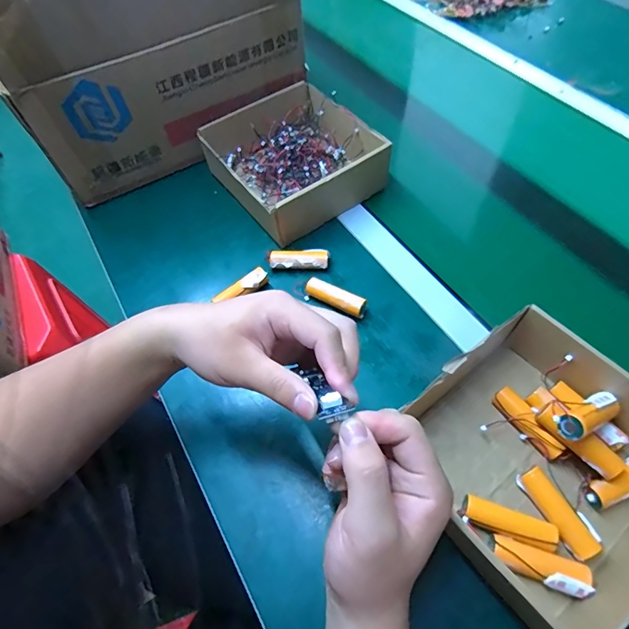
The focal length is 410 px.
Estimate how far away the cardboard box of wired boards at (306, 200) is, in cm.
56.5
